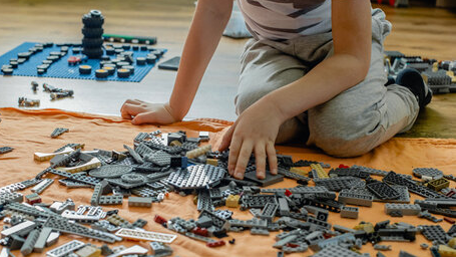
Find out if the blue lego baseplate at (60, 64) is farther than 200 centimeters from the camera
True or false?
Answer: false
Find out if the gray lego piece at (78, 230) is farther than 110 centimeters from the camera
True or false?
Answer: false
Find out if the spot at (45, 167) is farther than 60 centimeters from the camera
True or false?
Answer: true
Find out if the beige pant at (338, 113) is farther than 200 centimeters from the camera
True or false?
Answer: false
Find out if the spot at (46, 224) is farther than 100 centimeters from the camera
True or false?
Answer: false
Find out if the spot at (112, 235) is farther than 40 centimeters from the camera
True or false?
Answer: true
